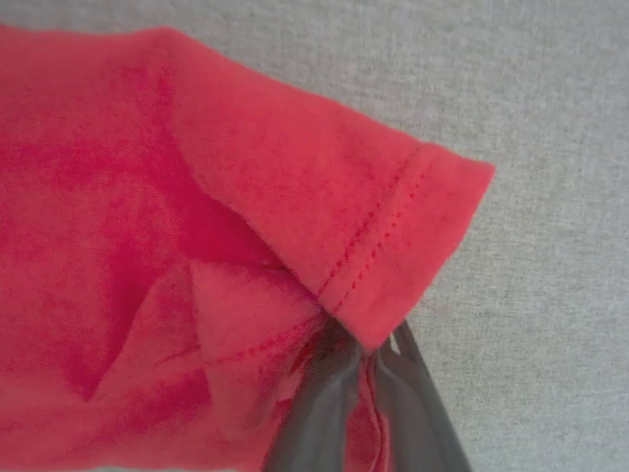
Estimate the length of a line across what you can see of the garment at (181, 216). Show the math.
Actual span: about 13.0 cm
Edges: (181, 34), (181, 467)
Span in pixels = 467 - 34 = 433 px
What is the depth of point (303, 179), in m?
0.096
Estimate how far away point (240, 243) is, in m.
0.107
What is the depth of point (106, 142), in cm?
9.4
